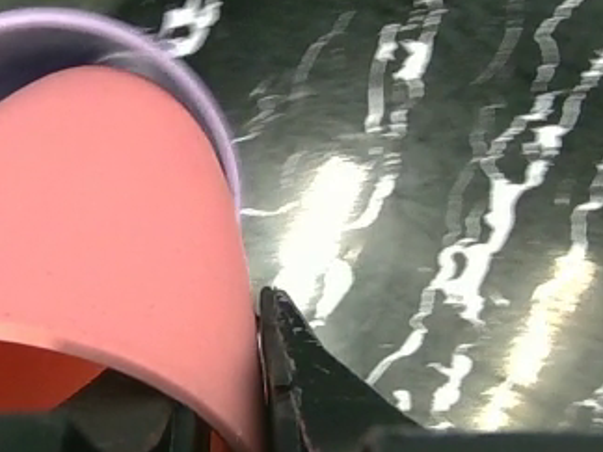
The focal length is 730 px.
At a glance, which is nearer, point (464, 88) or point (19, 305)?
point (19, 305)

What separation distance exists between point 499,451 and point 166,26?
0.26 meters

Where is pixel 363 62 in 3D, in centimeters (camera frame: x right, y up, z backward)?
(2.5, 6.5, -28.9)

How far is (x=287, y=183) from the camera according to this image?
30.1 cm

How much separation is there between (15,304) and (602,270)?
0.29m

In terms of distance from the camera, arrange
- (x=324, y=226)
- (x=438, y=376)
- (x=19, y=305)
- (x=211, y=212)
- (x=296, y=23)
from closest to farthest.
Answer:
1. (x=19, y=305)
2. (x=211, y=212)
3. (x=296, y=23)
4. (x=324, y=226)
5. (x=438, y=376)

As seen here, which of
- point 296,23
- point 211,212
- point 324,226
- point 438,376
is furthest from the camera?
point 438,376

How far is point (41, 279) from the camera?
0.08 meters

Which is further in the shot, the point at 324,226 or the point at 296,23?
the point at 324,226

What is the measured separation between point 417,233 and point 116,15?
0.499ft

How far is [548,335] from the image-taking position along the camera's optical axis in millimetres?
332

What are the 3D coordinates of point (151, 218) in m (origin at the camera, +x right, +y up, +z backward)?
(-0.022, 0.001, -0.107)

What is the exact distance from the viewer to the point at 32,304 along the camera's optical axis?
8.0 cm

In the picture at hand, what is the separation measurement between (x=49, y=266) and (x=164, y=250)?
2.0 cm

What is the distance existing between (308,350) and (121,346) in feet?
0.11

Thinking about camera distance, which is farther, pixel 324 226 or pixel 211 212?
pixel 324 226

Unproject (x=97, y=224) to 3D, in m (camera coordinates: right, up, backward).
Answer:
(-0.028, 0.000, -0.098)

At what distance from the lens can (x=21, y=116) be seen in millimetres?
123

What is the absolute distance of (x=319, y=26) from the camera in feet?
0.93

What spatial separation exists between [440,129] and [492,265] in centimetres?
6.5

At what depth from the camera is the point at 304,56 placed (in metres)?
0.29

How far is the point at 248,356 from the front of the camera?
105 mm

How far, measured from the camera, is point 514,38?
0.29m
